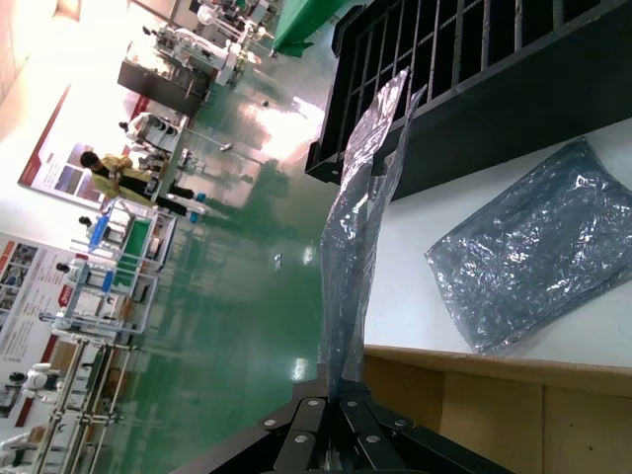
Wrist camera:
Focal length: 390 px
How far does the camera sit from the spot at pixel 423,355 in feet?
approx. 1.1 feet
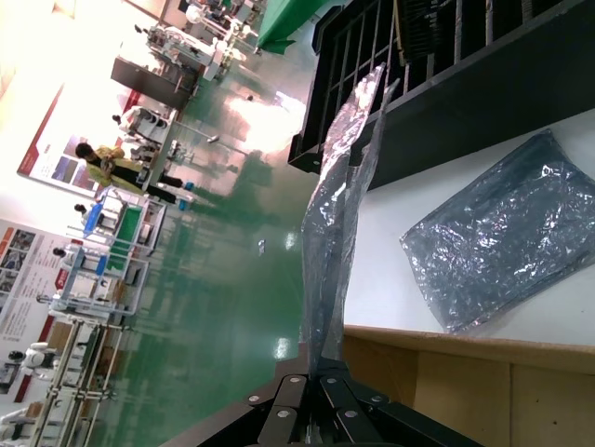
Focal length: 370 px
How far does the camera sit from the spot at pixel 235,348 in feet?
approx. 8.7 feet
